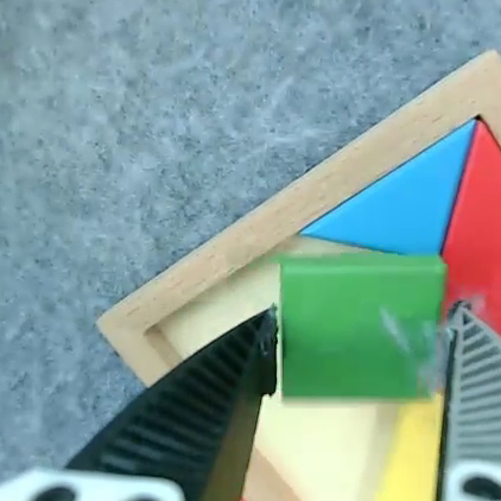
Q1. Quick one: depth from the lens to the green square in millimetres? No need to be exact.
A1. 123mm.

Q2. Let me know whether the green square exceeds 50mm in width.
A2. No.

